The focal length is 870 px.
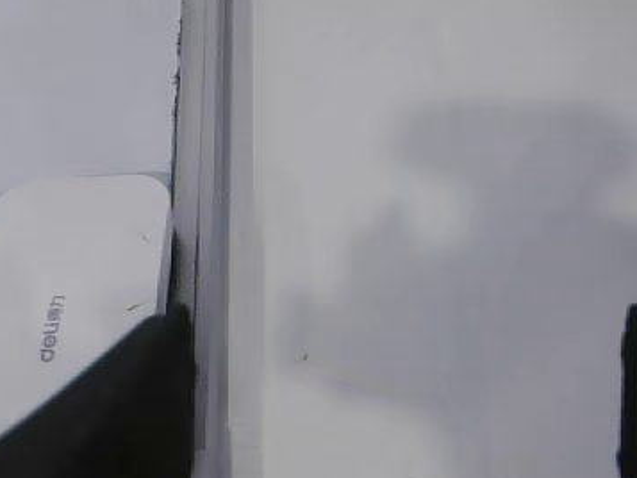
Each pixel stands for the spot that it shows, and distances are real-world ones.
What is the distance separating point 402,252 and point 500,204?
0.05 m

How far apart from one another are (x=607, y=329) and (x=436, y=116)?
119mm

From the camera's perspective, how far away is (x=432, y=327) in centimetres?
32.8

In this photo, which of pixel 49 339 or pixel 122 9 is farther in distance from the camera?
pixel 122 9

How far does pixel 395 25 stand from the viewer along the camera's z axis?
40.9 cm

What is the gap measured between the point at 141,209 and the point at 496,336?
0.14 meters

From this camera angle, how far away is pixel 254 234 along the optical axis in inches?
13.93

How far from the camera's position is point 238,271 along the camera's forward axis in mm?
346

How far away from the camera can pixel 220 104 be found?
383 millimetres

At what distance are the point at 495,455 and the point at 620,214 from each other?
0.11 m

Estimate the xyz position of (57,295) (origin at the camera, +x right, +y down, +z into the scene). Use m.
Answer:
(-0.083, 0.018, 0.296)

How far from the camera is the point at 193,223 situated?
1.125ft

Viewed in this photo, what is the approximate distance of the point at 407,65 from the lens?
1.301 feet

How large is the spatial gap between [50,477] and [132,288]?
8.51 inches

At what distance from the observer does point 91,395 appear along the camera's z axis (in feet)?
0.32

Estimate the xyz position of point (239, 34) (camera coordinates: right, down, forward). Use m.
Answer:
(-0.037, -0.096, 0.411)

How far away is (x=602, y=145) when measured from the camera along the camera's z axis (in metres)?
0.37

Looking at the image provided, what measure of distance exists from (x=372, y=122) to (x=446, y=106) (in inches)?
1.36

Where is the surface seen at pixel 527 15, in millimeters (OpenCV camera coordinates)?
(100, -108, 409)

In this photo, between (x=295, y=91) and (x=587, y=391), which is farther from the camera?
(x=295, y=91)
